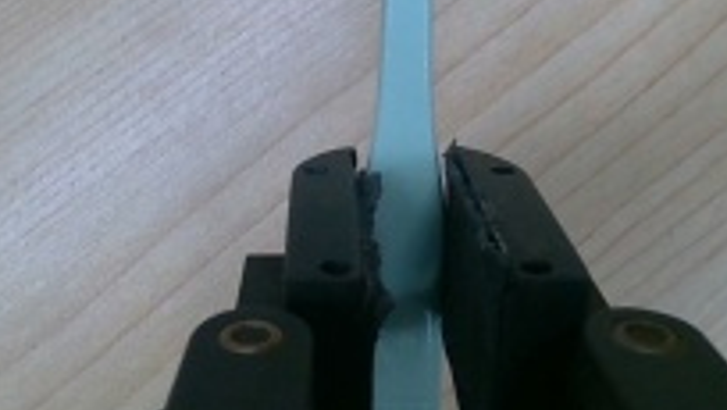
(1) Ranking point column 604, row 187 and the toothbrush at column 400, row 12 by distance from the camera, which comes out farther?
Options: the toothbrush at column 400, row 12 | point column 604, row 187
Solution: point column 604, row 187
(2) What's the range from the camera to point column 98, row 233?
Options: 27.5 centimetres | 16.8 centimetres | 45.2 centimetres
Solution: 16.8 centimetres
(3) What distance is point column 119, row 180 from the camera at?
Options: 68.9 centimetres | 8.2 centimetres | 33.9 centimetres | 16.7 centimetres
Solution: 16.7 centimetres
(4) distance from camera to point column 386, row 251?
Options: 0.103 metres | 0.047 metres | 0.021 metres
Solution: 0.103 metres
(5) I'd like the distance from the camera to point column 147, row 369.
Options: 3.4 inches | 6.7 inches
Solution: 6.7 inches
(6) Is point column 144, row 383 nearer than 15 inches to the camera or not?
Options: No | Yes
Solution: Yes
